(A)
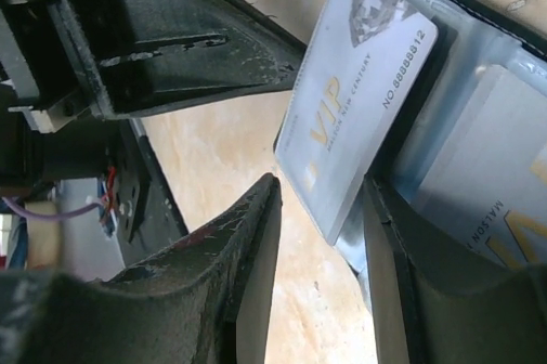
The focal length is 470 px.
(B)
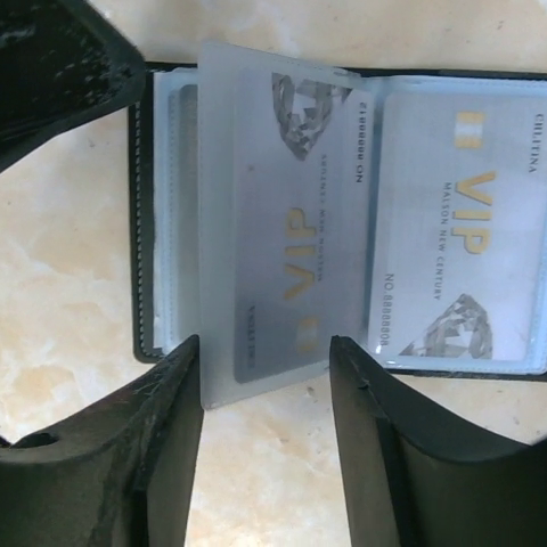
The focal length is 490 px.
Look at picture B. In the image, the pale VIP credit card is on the right.
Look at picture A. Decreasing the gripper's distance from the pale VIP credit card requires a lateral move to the right.
